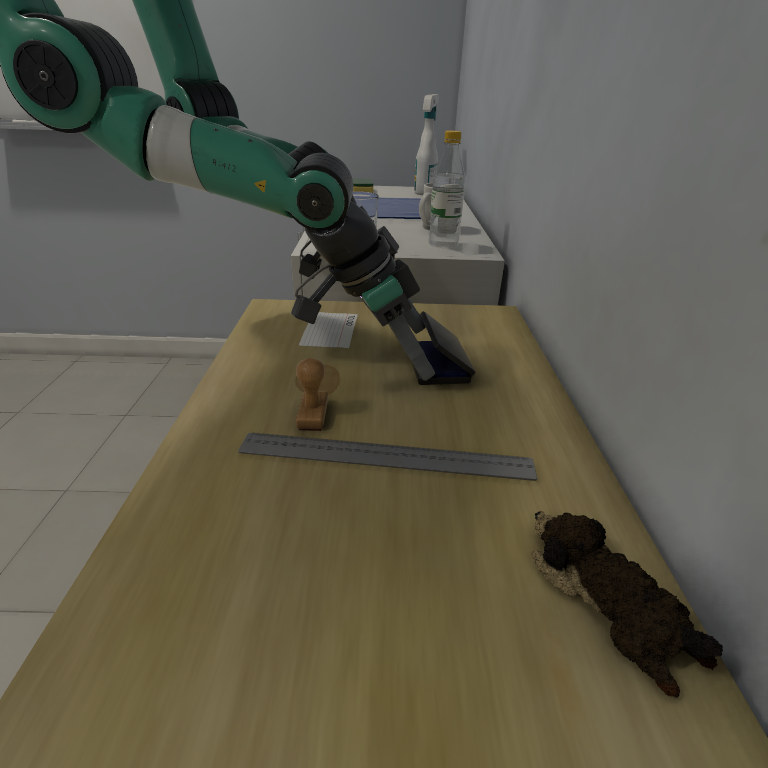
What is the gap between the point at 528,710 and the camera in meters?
0.314

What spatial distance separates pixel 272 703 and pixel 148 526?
0.198m

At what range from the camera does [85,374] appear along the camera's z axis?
6.897 feet

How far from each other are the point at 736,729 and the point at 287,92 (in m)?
1.953

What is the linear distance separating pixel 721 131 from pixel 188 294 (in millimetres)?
2059

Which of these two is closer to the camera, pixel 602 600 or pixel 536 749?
pixel 536 749

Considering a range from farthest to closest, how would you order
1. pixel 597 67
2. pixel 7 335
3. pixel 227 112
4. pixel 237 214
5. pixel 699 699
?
pixel 7 335, pixel 237 214, pixel 227 112, pixel 597 67, pixel 699 699

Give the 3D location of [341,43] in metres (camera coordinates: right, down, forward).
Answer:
(-0.142, -1.135, 1.645)

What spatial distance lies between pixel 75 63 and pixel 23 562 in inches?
52.40

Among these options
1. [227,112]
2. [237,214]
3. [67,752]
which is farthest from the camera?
[237,214]

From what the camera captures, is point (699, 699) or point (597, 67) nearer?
point (699, 699)

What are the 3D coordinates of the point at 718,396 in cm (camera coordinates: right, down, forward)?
(24.5, 0.9, 36.1)

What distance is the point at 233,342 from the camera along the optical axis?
0.744 m

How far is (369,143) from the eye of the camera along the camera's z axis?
1.800 meters

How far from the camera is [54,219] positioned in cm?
194.6

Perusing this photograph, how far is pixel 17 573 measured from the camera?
125.6cm

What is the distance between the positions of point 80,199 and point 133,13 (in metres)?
0.681

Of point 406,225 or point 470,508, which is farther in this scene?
point 406,225

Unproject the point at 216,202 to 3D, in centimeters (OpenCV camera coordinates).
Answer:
(-64.8, -70.3, 191.0)

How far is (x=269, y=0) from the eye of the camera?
62.46 inches

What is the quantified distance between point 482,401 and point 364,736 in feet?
1.311

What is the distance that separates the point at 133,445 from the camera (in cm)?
170.6

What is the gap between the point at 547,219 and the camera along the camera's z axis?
749 mm
